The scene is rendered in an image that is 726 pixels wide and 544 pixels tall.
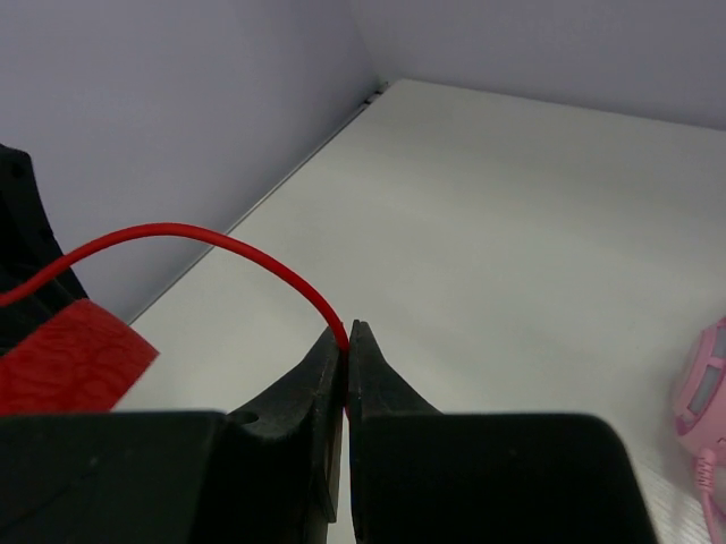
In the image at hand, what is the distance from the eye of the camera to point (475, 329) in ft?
1.420

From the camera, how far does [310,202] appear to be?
66.5 centimetres

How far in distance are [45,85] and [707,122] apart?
763 millimetres

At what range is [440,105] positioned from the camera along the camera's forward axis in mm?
686

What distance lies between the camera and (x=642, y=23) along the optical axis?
17.76 inches

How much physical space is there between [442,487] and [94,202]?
0.718 meters

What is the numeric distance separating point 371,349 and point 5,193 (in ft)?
0.631

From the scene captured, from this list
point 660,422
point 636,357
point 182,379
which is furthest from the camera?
point 182,379

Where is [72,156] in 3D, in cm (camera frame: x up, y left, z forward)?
(15.7, 38.8, 58.7)

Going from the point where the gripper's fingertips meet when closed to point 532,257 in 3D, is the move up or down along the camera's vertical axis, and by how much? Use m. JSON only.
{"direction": "up", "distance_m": 0.037}

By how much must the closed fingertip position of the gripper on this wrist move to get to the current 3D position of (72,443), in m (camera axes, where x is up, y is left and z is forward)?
(0.007, 0.016, -0.117)

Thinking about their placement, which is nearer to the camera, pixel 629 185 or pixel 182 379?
pixel 629 185

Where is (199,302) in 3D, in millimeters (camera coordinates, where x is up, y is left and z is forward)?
(-37, 231, 624)

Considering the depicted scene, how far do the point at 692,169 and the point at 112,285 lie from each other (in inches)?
30.13

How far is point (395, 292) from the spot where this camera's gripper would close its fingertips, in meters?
0.351

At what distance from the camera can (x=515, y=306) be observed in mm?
430

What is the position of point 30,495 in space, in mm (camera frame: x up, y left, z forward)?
(-15, 23, 30)

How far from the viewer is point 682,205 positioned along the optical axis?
42.5 centimetres

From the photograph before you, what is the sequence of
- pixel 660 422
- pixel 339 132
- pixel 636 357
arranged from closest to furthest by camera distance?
pixel 660 422 < pixel 636 357 < pixel 339 132

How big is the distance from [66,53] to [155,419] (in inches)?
26.70

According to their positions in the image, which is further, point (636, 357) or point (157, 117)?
point (157, 117)

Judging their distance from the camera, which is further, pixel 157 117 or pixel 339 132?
pixel 339 132

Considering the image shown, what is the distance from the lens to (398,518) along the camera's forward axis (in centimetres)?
2.9

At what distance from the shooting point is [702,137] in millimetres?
462

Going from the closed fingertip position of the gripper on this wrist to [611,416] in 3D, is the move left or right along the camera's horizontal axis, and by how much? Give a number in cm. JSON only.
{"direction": "right", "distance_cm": 19.5}

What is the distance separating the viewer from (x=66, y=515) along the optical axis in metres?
0.029

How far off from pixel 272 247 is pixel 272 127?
241 millimetres
